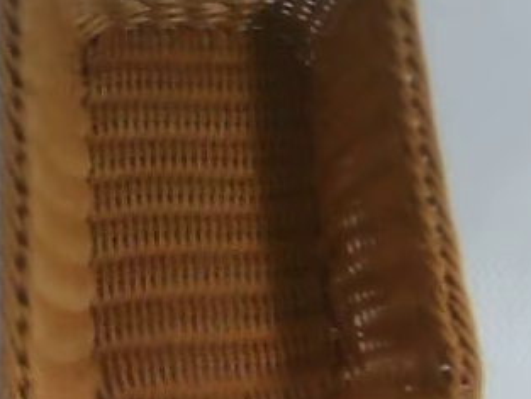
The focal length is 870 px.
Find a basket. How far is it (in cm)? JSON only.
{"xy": [234, 297], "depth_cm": 42.5}
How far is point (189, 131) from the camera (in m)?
0.453
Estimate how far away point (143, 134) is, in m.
0.450
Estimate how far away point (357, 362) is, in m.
0.419
